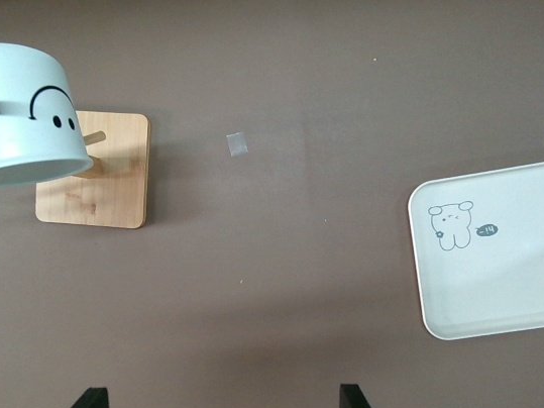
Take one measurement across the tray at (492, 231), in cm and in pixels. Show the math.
True size ≈ 21.8 cm
Edges: (487, 172), (509, 330)
Size in pixels = √((509 − 487)² + (330 − 172)²) = 160 px
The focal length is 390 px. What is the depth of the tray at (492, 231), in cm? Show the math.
Distance = focal length × true size / size in pixels = 390 × 21.8 / 160 = 53.1 cm
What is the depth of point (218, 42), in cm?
53.9
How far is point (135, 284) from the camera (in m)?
0.570
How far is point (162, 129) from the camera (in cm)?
55.2
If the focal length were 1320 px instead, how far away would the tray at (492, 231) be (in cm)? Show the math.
Distance = focal length × true size / size in pixels = 1320 × 21.8 / 160 = 179.8 cm
